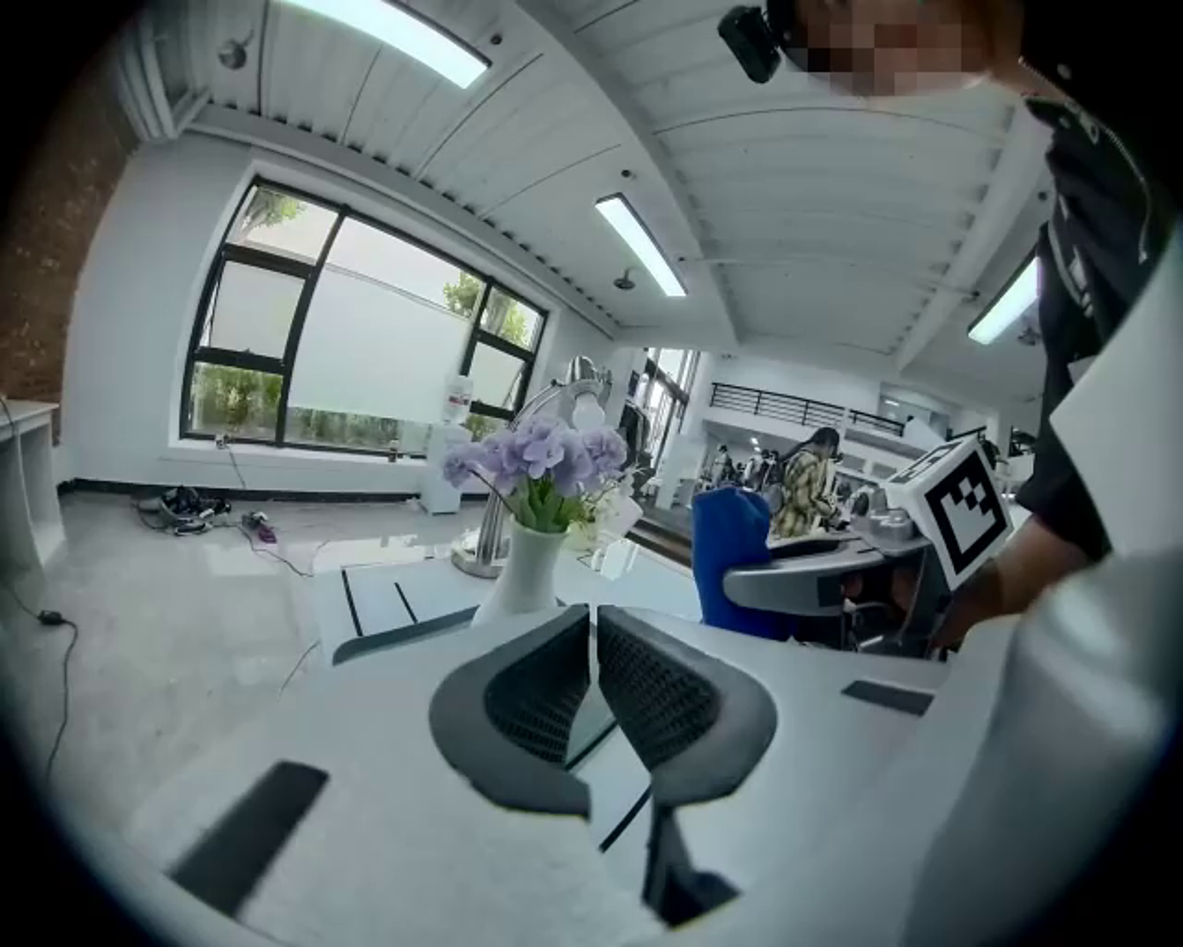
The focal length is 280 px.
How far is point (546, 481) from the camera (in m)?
0.23
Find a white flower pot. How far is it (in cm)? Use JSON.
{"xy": [524, 587], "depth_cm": 25.1}
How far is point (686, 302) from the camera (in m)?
2.98
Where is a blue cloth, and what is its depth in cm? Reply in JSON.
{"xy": [732, 518], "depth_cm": 17.5}
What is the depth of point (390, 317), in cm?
217.6
